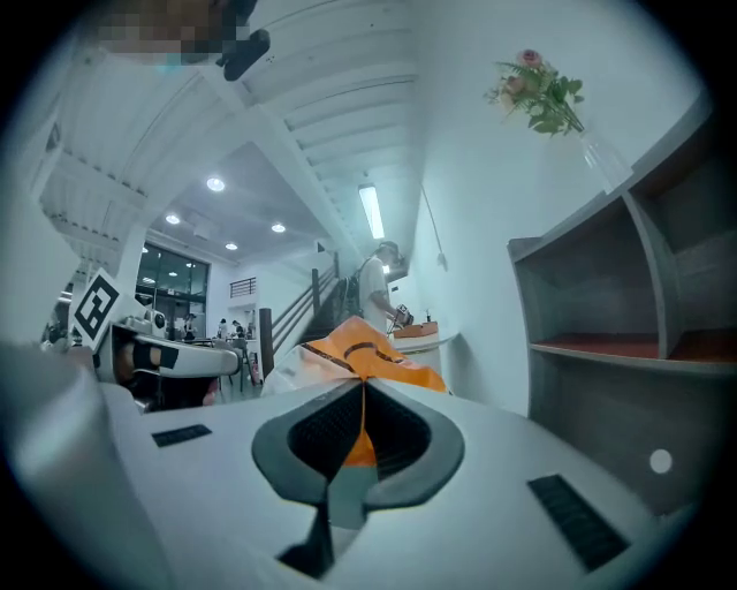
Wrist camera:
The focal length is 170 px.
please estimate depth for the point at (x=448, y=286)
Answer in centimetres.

141.6 cm

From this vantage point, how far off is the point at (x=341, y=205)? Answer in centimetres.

252.2 cm

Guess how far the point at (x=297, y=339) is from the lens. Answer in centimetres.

368.0 cm

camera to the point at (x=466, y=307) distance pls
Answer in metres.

1.071 m

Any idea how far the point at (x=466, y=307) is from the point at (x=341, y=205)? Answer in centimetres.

230.4 cm

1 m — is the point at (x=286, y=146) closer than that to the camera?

Nope

